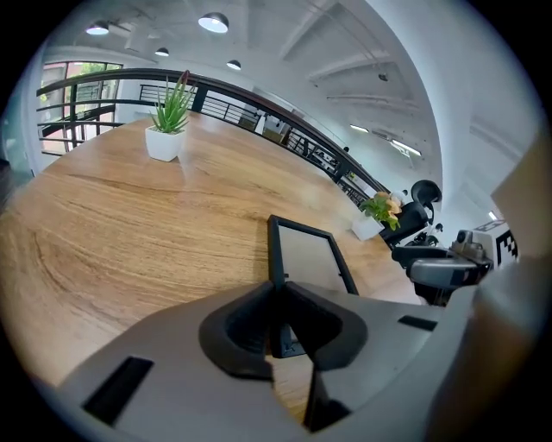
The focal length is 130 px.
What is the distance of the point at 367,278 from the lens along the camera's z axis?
0.21 m

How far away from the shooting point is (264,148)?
515 mm

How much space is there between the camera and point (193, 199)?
143 millimetres

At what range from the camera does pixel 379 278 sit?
0.776 feet

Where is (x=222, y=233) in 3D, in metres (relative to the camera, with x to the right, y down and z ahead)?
(-0.057, 0.015, 0.133)

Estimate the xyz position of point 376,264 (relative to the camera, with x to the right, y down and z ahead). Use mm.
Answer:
(256, 115, 276)

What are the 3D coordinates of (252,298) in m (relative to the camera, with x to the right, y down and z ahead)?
(-0.016, 0.052, 0.078)

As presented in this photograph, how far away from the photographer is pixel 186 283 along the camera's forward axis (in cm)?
8.2

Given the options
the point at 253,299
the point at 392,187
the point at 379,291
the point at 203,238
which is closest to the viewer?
the point at 253,299

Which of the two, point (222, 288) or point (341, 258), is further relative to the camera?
point (341, 258)

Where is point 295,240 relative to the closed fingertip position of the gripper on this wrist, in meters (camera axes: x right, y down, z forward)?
(0.015, -0.028, 0.046)

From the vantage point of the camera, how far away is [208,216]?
13.8cm

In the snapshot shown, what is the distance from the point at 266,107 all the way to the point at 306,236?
2.891 feet

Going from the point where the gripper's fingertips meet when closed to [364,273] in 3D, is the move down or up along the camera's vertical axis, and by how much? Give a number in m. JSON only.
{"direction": "down", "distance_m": 0.052}

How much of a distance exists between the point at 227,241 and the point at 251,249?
0.03 metres

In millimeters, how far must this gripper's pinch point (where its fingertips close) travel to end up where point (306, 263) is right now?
41

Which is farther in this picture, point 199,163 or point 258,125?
point 258,125

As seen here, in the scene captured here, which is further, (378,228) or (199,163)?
(378,228)

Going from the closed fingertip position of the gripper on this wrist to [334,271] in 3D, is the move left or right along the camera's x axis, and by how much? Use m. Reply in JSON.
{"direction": "right", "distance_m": 0.064}

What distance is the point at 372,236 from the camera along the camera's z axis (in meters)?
0.31

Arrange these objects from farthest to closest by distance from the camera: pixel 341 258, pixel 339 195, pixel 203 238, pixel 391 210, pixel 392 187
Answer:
1. pixel 392 187
2. pixel 339 195
3. pixel 391 210
4. pixel 341 258
5. pixel 203 238

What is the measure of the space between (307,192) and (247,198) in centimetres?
21.5

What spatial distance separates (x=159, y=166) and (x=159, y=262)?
15.6cm

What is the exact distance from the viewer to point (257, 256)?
0.441ft

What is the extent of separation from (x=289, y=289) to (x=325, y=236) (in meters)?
0.11

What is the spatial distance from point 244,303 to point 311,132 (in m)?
1.05

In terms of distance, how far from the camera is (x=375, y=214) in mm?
286
